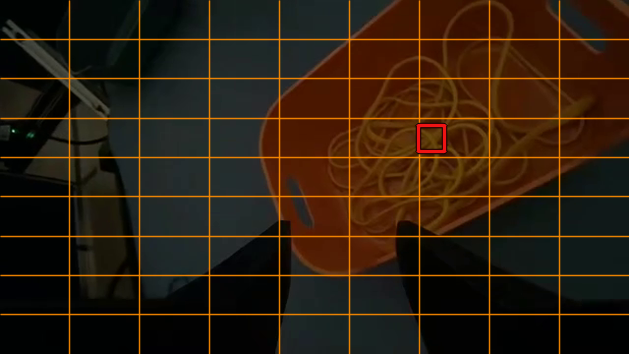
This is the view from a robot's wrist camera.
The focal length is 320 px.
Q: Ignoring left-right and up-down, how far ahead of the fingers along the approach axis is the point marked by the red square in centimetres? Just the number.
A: 6.4
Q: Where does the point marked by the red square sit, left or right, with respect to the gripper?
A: right
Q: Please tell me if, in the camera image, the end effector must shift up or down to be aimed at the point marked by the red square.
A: up
